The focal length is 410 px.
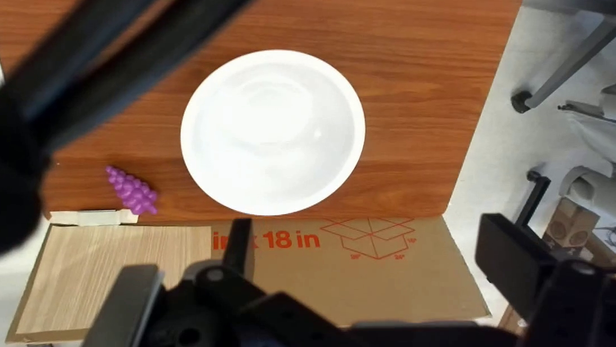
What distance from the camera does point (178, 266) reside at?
54.9cm

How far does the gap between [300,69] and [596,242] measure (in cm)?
162.0

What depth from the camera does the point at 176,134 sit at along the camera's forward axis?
520 millimetres

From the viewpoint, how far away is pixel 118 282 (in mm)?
105

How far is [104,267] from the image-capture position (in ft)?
1.755

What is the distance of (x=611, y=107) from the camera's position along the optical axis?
105.5 cm

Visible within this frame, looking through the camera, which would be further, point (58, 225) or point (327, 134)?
point (58, 225)

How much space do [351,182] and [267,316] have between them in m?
0.518

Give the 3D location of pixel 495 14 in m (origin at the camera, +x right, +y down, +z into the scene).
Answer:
(0.221, -0.187, 0.500)

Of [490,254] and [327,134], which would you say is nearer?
[490,254]

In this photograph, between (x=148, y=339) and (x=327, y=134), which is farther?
(x=327, y=134)

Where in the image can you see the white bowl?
(272,144)

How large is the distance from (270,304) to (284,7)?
1.391 feet

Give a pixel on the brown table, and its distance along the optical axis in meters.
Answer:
(414, 47), 0.507 meters

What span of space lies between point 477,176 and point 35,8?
145.4 centimetres

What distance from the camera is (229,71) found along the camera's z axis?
0.417m

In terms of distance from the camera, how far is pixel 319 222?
2.077 ft

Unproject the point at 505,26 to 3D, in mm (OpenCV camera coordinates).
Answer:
(237, -177, 510)

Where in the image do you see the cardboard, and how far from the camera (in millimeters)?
(420, 284), 572 millimeters

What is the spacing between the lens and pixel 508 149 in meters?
1.497
